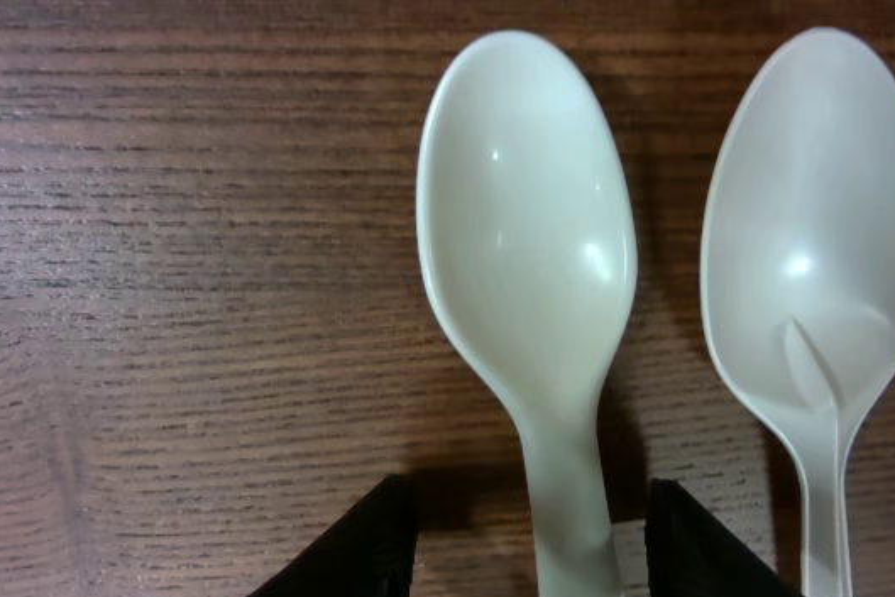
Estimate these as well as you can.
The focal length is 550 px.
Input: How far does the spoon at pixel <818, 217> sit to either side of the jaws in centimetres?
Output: 4.4 right
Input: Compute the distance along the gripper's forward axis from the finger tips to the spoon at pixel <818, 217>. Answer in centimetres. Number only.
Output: 1.0
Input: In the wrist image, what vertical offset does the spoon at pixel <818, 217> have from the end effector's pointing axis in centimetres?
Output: 4.8 up
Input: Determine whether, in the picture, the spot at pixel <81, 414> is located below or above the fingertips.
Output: above
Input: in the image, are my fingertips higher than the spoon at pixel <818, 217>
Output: no
